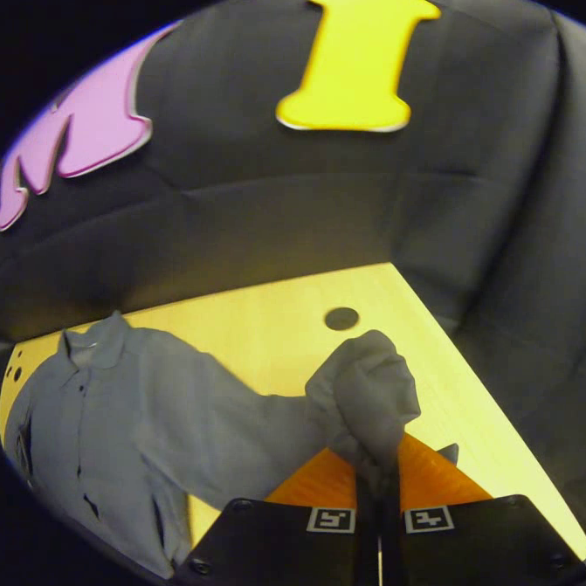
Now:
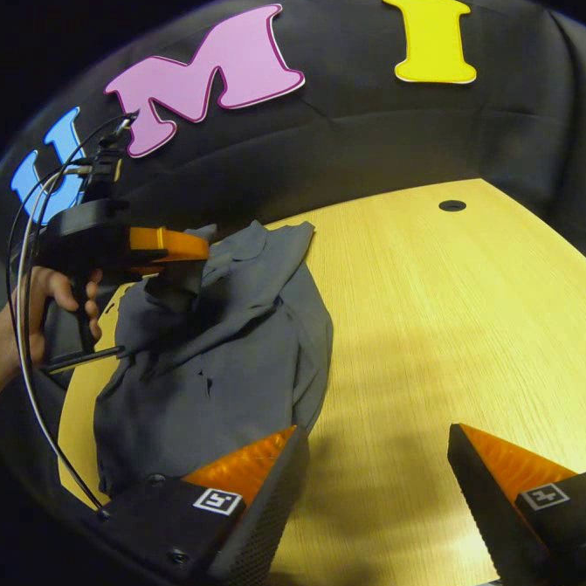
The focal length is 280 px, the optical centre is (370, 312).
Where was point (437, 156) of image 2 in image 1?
[334, 239]
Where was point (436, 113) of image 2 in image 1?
[335, 177]
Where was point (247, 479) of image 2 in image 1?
on the gripper
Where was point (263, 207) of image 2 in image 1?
[120, 299]
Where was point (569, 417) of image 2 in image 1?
out of view
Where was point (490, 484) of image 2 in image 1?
on the gripper
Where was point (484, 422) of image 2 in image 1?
out of view
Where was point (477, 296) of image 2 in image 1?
hidden
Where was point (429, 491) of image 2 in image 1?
out of view
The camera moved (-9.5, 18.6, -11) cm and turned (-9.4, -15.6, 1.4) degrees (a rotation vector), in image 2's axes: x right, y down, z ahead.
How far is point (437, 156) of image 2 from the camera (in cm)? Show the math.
In image 1: (334, 239)
Lens distortion: too large to triangulate
Estimated depth ~ 51.6 cm
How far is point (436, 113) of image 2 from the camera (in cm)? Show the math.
In image 1: (335, 177)
Lens distortion: too large to triangulate
Estimated depth ~ 41.1 cm
